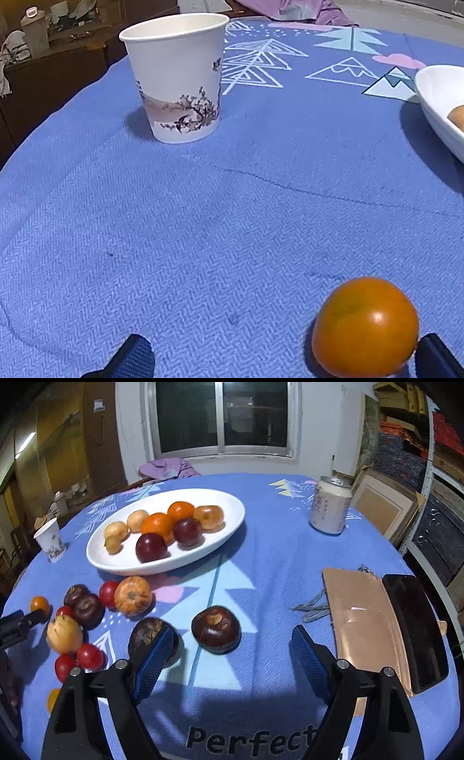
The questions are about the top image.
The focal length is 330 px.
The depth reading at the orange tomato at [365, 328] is 8.9cm.
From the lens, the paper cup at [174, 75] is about 20.0cm away.
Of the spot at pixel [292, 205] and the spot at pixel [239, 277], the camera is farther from the spot at pixel [292, 205].
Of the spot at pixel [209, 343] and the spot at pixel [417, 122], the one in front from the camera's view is the spot at pixel [209, 343].
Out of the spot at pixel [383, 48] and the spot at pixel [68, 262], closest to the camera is the spot at pixel [68, 262].
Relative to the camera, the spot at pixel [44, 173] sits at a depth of 21.7cm.
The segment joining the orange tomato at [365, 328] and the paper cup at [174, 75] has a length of 17.8cm.
